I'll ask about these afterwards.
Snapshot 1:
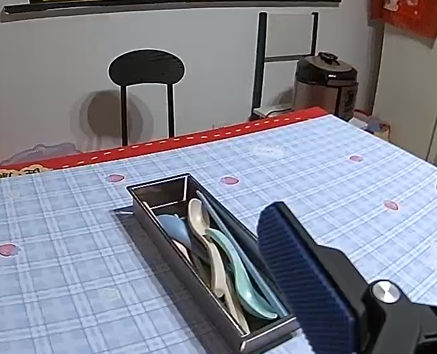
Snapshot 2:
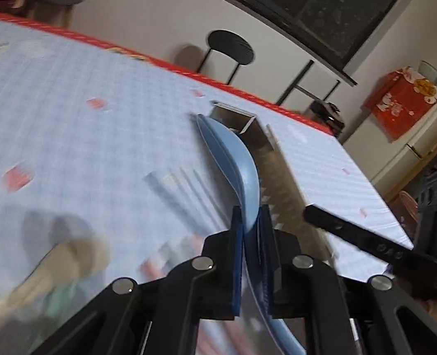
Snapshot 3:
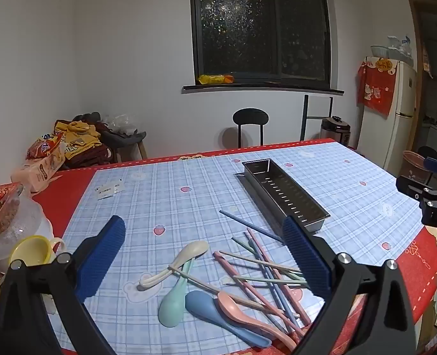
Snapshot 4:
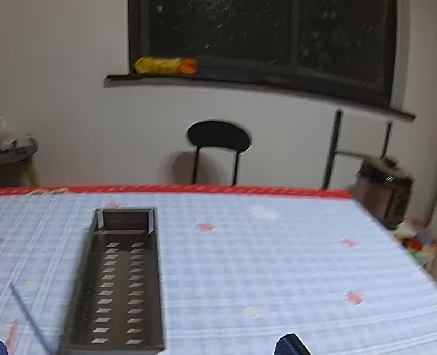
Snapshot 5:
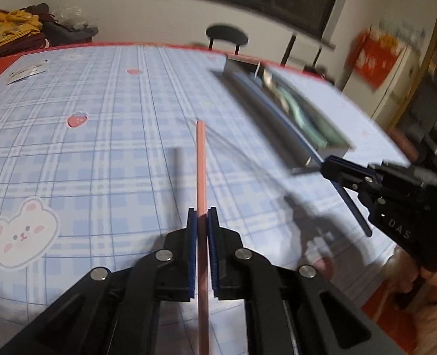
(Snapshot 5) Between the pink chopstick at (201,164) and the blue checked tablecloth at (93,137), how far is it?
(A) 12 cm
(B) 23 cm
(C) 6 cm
(A)
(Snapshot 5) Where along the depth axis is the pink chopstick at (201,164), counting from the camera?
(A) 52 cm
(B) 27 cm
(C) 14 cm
(C)
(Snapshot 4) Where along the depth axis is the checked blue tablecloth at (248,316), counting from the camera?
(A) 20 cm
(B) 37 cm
(B)
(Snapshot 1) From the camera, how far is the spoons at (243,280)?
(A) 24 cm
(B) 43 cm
(B)
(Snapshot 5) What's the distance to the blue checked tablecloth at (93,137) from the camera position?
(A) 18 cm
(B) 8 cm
(A)
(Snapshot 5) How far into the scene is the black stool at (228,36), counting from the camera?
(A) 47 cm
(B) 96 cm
(B)
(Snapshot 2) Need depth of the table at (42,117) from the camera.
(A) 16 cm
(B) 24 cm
(B)
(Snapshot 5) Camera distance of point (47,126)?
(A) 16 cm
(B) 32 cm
(A)
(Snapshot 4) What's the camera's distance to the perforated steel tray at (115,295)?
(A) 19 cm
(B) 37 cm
(B)
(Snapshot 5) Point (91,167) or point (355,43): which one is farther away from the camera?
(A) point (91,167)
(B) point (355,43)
(B)
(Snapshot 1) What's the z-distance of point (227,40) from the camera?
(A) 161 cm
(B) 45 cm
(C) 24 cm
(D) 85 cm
(A)
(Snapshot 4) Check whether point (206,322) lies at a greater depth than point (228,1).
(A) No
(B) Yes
(A)
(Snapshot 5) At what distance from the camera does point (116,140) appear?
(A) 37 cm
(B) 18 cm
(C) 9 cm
(B)
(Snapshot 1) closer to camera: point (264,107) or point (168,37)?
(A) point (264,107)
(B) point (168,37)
(B)
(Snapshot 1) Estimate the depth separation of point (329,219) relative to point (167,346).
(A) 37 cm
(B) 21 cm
(B)
